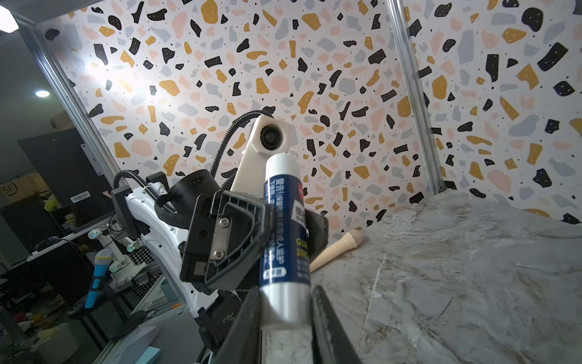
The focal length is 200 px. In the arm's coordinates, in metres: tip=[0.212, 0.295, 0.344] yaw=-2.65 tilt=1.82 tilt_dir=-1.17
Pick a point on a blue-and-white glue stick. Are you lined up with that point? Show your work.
Blue-and-white glue stick: at (285, 276)
Spot straight below the gripper: below the picture
Gap right in the picture ≈ 0.005 m
Gap up in the picture ≈ -0.001 m
Picture right, in the arm's axes = (cos(yaw), sin(yaw)) = (cos(-2.65), sin(-2.65)) = (-0.882, -0.472)
Picture up, in the arm's axes = (-sin(yaw), cos(yaw)) = (0.472, -0.882)
Move = gap right * picture right + gap up * picture up = 0.005 * (-0.882, -0.472) + (-0.001) * (0.472, -0.882) = (-0.005, -0.001) m
New position = tip + move = (0.212, 0.295) + (-0.005, -0.001) = (0.207, 0.294) m
Length of the move = sqrt((-0.005)^2 + (-0.001)^2) = 0.005 m
Lined up (within 0.02 m)? 0.005 < 0.02, so yes
